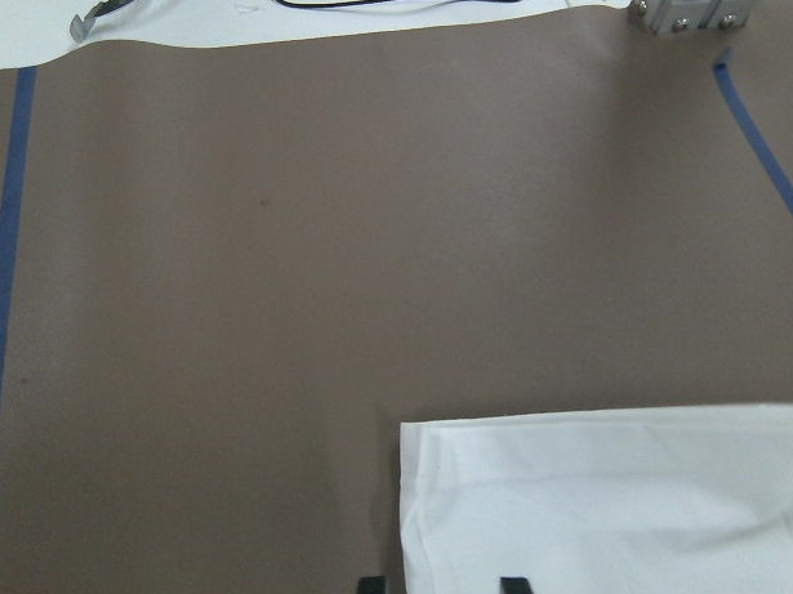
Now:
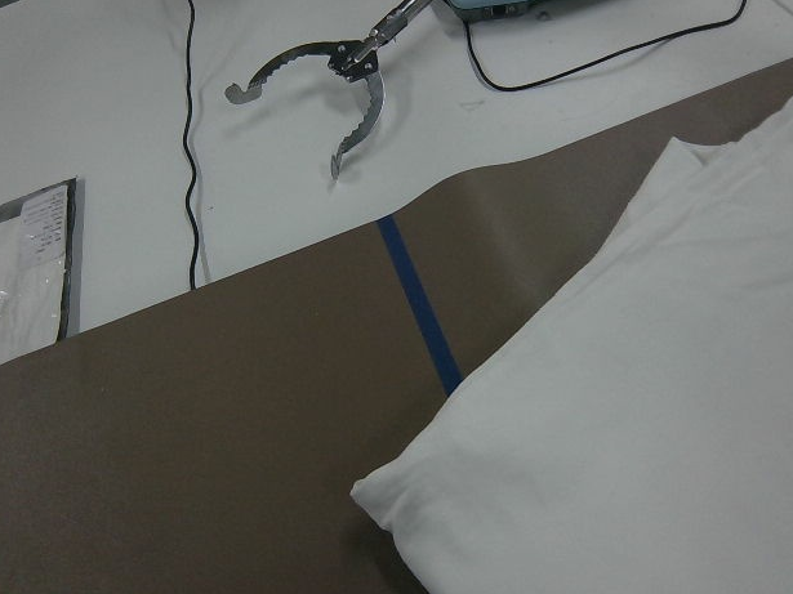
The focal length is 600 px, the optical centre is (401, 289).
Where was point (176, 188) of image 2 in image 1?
out of view
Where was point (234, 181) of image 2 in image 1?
out of view
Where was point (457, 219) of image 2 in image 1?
[96, 85]
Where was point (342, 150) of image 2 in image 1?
[94, 13]
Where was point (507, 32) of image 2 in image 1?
out of view
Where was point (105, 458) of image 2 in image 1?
out of view
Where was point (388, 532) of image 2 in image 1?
out of view
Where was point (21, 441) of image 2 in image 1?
out of view
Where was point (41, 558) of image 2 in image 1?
out of view
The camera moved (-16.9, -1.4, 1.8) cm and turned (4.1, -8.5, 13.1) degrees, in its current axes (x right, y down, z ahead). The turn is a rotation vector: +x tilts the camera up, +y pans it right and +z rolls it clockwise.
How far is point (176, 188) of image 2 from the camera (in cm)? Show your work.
In image 1: out of view, so can't triangulate
Depth by eye ≈ 55.8 cm
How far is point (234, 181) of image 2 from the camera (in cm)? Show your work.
In image 1: out of view, so can't triangulate
Depth by eye ≈ 54.8 cm
